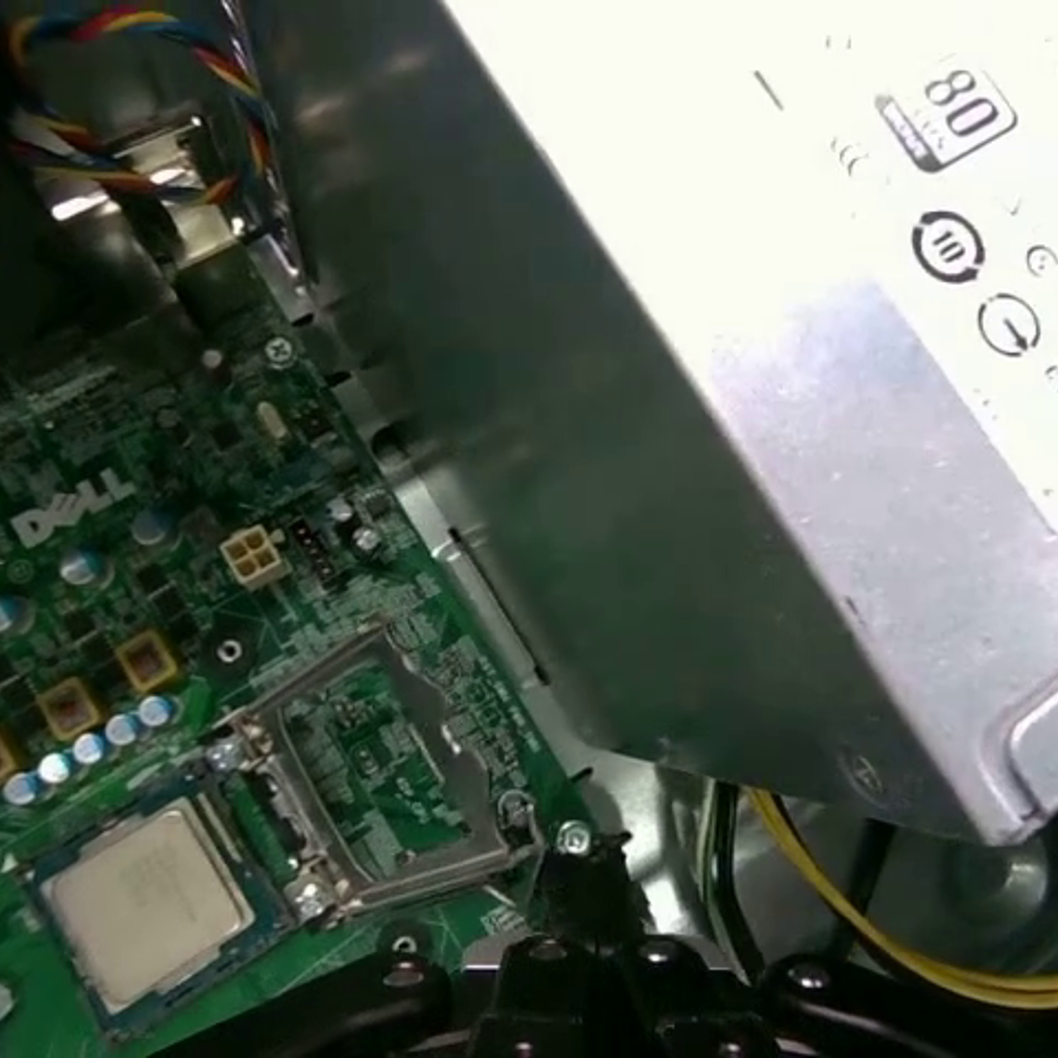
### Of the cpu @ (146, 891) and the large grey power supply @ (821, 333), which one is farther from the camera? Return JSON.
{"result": "cpu"}

